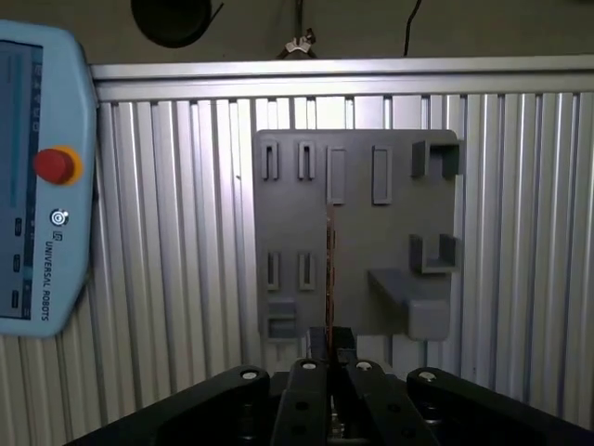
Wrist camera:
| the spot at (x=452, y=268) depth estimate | 14 in. |
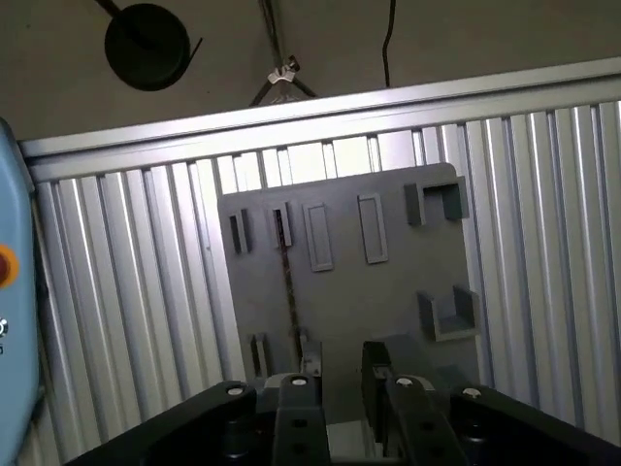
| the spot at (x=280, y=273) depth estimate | 13 in. |
